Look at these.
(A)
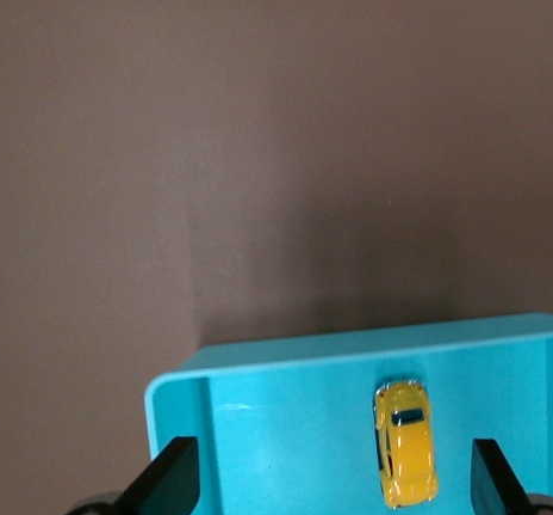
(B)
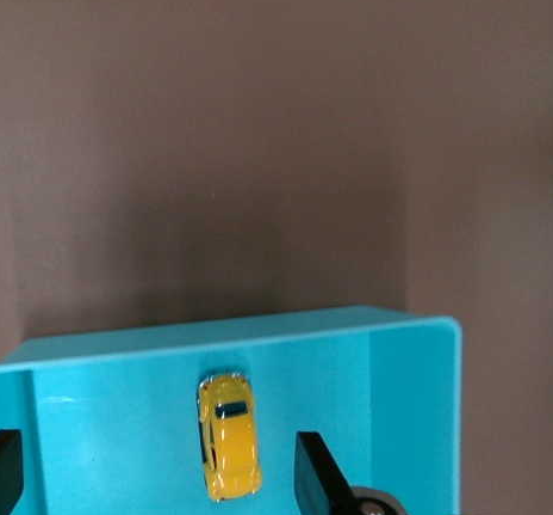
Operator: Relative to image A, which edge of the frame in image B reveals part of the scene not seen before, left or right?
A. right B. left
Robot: A.
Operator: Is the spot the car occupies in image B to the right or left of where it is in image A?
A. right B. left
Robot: B.
